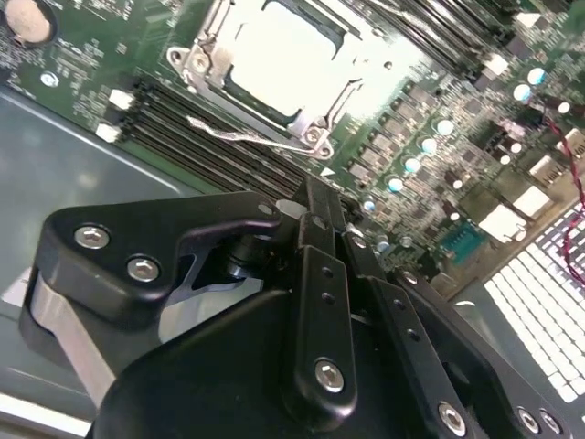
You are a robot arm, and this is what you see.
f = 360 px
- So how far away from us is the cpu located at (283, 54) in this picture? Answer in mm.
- Roughly 180 mm.
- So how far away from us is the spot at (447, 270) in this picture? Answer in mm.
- Roughly 237 mm.
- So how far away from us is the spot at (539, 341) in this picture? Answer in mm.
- Roughly 172 mm.
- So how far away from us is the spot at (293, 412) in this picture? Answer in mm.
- Roughly 60 mm.
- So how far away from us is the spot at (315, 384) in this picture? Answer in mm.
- Roughly 60 mm.
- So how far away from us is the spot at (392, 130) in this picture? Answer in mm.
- Roughly 200 mm.
